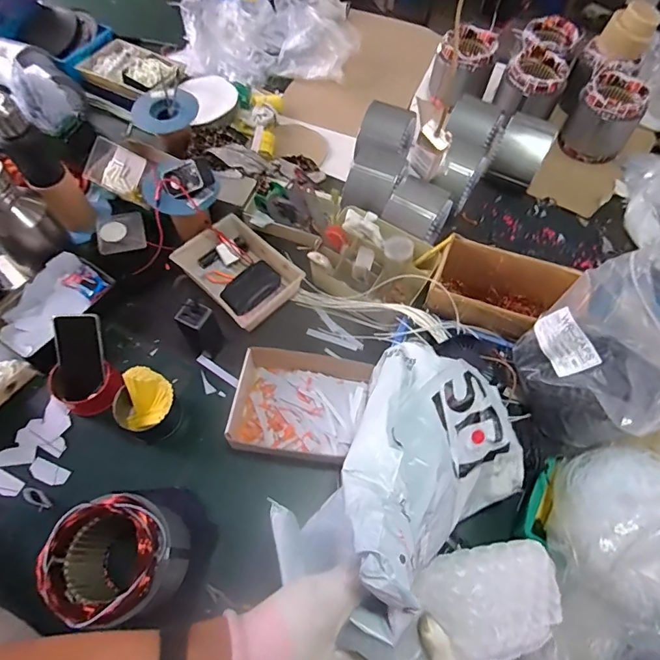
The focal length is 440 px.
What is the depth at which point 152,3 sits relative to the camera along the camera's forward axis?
1.506 meters

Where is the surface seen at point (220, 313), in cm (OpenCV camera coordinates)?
(-22.2, -3.4, 89.1)

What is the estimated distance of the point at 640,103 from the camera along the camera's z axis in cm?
104.7

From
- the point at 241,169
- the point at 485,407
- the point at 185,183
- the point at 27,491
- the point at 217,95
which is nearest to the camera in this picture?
the point at 485,407

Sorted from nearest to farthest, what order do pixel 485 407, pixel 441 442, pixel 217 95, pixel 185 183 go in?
pixel 441 442, pixel 485 407, pixel 185 183, pixel 217 95

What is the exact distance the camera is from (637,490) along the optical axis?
60.3cm

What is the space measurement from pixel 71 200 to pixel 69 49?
60.1 centimetres

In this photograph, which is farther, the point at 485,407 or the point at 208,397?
the point at 208,397

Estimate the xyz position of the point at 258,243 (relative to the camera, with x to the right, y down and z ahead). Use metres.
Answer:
(-0.158, -0.193, 0.968)

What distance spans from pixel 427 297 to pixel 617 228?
0.607 metres

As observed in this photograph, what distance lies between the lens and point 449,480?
0.548 metres

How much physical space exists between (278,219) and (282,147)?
0.336 meters

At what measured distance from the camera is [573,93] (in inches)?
47.13

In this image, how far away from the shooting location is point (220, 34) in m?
1.316

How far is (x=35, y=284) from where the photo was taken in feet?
2.922

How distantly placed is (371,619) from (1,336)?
874 mm

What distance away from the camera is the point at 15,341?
0.854 m

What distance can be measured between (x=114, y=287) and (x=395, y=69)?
3.338ft

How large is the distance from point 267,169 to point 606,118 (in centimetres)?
83.4

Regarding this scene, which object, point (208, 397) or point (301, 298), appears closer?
point (208, 397)

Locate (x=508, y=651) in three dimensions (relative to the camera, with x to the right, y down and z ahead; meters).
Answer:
(0.163, 0.294, 0.400)

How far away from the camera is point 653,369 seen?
57.9cm
